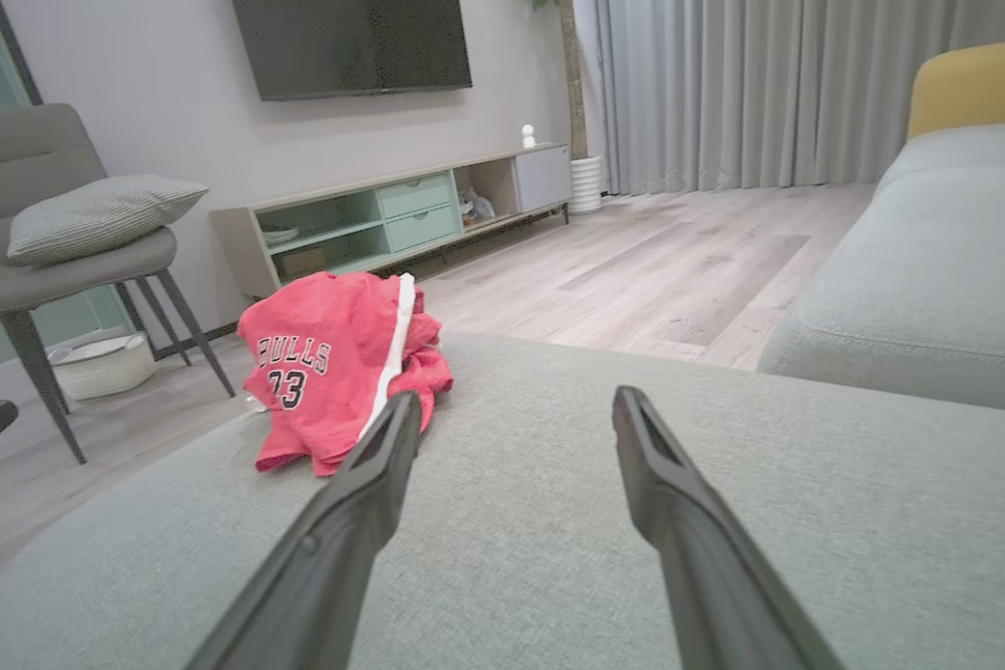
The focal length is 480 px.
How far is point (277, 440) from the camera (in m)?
0.379
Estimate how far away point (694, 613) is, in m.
0.064
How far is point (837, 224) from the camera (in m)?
2.108
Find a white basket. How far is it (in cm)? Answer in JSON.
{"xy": [99, 363], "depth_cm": 157.9}
